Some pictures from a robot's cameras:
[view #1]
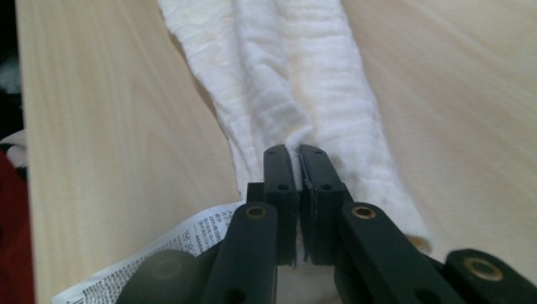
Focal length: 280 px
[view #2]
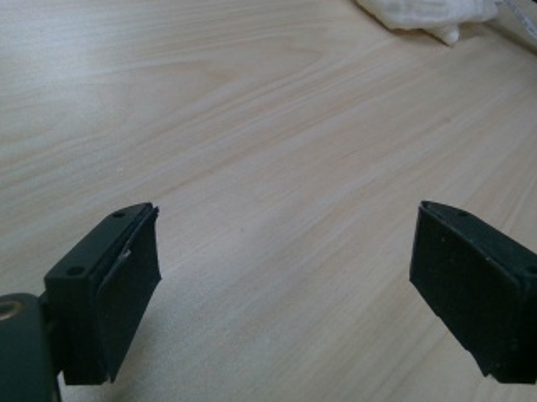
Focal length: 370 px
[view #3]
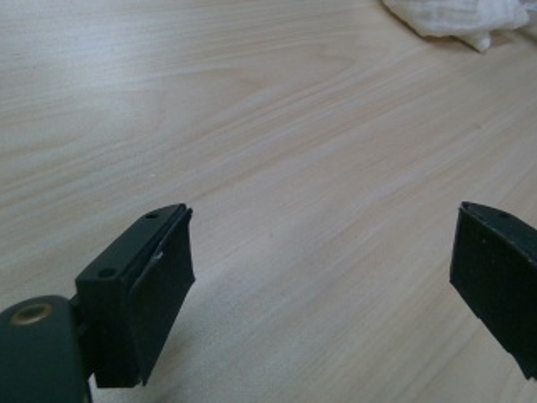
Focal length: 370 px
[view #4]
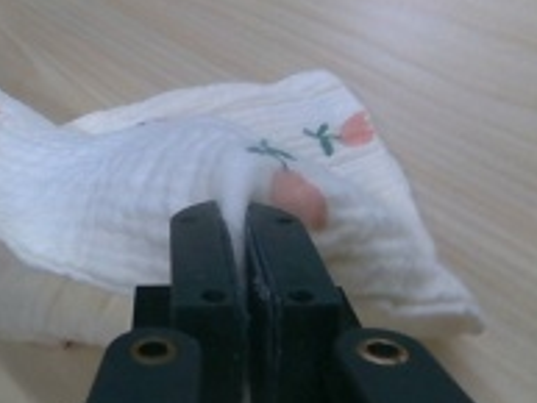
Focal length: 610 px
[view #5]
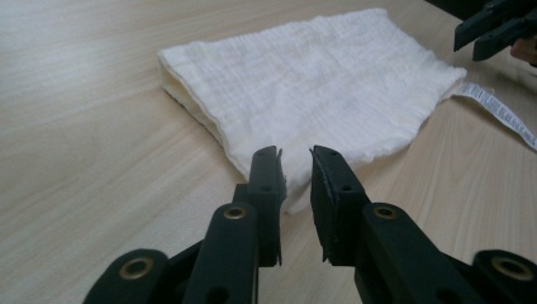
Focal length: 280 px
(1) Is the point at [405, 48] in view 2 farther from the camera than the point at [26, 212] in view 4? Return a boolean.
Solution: true
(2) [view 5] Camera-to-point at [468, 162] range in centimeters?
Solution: 21.5
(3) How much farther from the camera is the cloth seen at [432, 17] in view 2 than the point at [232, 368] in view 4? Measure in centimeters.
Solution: 22.2
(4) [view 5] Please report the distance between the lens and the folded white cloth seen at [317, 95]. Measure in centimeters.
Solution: 20.1
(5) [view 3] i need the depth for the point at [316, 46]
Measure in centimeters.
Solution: 24.6
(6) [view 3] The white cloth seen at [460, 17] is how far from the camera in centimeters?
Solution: 29.1
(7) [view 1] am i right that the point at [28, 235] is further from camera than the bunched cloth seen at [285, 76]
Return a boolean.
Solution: true
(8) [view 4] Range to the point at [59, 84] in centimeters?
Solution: 31.2
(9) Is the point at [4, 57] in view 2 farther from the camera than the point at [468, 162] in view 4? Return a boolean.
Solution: false
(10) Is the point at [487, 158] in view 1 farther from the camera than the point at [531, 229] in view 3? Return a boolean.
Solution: true
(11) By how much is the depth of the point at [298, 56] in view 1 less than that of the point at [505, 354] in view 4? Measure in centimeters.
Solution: 5.0
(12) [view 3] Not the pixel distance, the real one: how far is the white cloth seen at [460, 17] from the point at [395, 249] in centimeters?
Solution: 23.8
